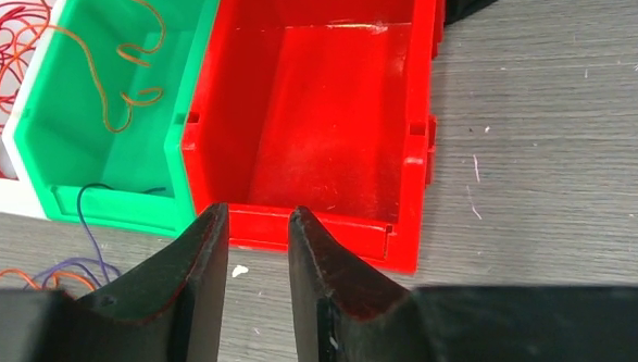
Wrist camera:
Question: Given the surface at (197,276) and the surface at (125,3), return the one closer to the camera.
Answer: surface at (197,276)

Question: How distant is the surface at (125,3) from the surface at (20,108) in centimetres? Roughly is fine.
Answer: 12

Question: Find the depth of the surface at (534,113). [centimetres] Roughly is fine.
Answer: 28

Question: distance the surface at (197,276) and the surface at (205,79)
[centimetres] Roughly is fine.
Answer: 18

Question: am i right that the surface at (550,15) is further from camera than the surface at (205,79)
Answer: Yes.

